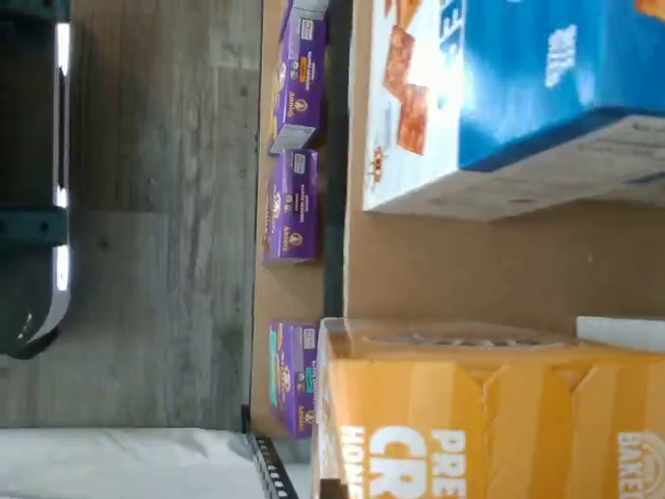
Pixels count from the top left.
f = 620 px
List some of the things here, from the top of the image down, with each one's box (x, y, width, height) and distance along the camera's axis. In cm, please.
1. blue cracker box: [364, 0, 301, 219], 20.0 cm
2. purple snack box: [269, 16, 57, 139], 79.8 cm
3. purple snack box: [263, 150, 55, 113], 78.8 cm
4. purple snack box: [270, 320, 48, 118], 78.5 cm
5. white fabric: [0, 429, 264, 70], 93.1 cm

